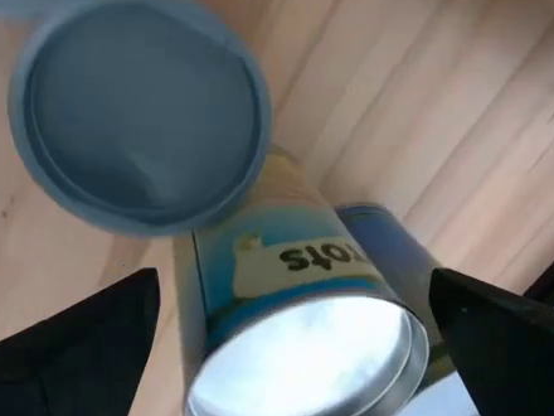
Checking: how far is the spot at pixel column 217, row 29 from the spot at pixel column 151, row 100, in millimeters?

25 millimeters

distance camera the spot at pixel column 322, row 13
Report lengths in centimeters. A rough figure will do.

15 centimeters

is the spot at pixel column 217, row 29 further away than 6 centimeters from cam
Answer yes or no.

Yes

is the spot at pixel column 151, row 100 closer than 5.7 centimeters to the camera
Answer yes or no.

No

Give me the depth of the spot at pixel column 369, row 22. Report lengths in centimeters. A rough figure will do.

16 centimeters

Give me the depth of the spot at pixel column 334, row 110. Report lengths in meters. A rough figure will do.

0.17 meters

